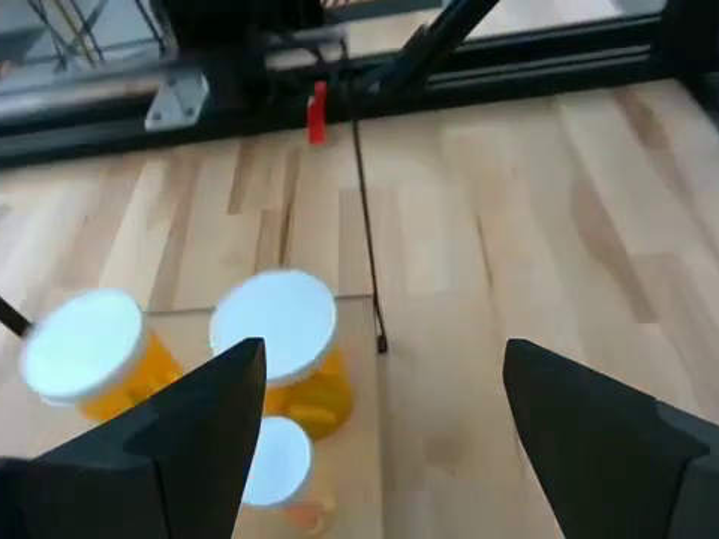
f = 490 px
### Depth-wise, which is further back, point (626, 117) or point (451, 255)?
point (626, 117)

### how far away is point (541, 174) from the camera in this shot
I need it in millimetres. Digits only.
348

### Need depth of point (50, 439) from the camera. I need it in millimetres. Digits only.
220

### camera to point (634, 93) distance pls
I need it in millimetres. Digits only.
387

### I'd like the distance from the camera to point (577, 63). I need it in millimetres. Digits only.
397

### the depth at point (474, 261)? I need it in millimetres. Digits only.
309

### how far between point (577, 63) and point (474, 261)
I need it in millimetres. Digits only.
211

